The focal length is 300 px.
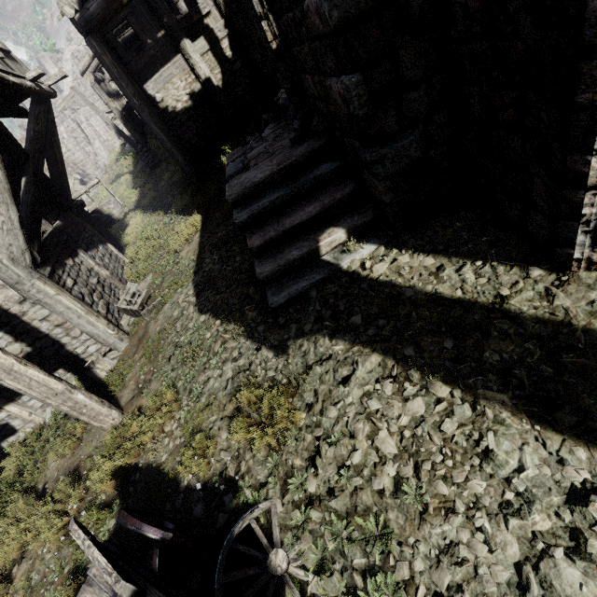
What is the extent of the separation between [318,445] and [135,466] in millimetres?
3289

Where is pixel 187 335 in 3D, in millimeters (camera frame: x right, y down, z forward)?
(-2321, 767, 6215)

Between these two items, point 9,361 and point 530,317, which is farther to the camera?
point 9,361

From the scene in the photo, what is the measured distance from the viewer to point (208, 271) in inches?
290

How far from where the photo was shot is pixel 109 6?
864cm

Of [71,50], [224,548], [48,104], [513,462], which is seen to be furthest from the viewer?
[71,50]

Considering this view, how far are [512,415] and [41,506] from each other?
7177 mm

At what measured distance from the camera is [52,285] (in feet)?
20.7

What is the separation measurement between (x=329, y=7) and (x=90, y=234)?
1016 cm

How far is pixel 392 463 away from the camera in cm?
303

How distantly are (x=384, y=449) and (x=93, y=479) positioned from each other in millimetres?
4803

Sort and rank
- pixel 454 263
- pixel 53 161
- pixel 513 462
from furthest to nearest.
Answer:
pixel 53 161, pixel 454 263, pixel 513 462

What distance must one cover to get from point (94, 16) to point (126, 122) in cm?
1231

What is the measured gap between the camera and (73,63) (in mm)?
27281

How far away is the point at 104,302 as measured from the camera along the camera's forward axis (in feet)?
25.3

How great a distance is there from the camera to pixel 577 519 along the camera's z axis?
223 centimetres

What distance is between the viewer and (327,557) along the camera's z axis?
9.34 feet

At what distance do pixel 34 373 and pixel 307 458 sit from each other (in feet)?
14.9

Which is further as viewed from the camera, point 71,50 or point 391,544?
point 71,50

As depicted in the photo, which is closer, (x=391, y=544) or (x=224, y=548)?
(x=391, y=544)

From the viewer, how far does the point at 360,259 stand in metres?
4.92

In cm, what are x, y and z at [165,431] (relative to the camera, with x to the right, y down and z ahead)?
(-219, 219, 491)

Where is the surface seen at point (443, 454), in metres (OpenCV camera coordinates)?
(1.39, 1.50, 2.86)
